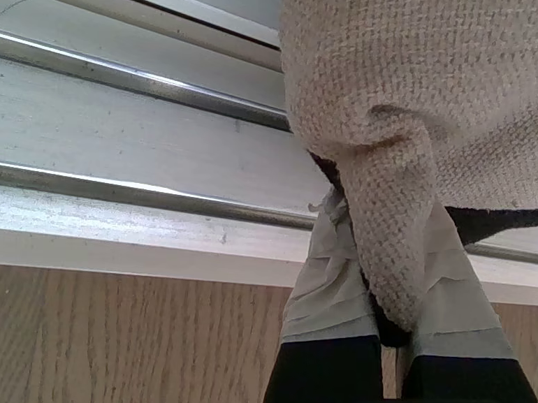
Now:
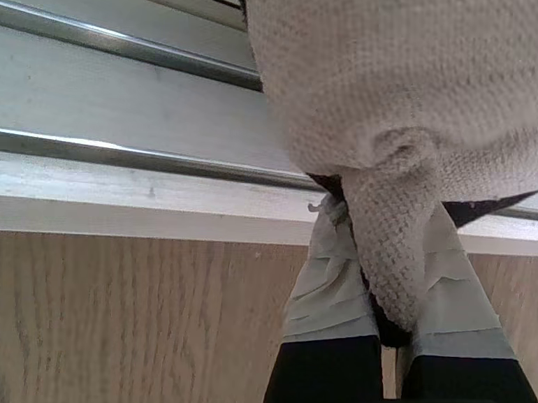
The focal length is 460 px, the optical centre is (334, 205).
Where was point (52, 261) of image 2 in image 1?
[124, 295]
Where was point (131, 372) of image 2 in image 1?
out of view
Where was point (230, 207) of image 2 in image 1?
[296, 254]
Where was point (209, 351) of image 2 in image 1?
[263, 390]
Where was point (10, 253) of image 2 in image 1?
[88, 286]
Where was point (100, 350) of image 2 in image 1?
[161, 382]
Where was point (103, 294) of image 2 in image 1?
[168, 328]
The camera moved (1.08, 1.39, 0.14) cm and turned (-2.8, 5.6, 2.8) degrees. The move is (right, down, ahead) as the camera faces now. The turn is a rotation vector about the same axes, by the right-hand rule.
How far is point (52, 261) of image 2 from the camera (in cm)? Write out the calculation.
Same point in image 1: (124, 295)
Lens distortion: small
Without the rotation = (124, 295) rotated by (2.8, -5.6, -2.8) degrees = (74, 287)
Shift in y = 287 - 261 = 26 px
Pixels from centre = 287 - 205 = 82 px
Depth = (focal length · move down - pixels from centre · move ahead) / shift = (460 · 1.39 - 82 · 0.14) / 26 = (639.4 - 11.48) / 26 = 627.92 / 26 = 24.2 cm
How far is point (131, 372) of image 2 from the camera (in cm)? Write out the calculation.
Same point in image 1: out of view, so can't triangulate
Depth ≈ 27.0 cm
